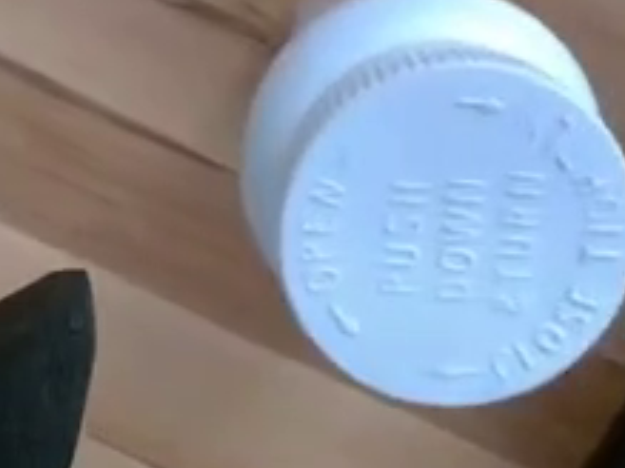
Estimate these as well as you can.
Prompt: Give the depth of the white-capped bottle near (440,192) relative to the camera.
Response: 0.123 m

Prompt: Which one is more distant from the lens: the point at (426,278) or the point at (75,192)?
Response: the point at (75,192)

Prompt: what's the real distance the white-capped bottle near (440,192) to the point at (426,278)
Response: 0.012 m

